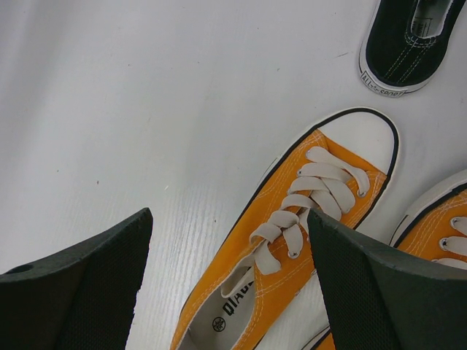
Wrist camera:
Suppose the fingertips of the gripper sit at the origin. Along the camera axes, x right, y down, z forward, where is the black canvas sneaker, in m? (0.122, -0.111, 0.048)
Can you work out the 3D position of the orange shoe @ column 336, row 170 relative to the camera? Please use x right, y down, z forward and give the numbers in m. (0.076, -0.003, 0.207)
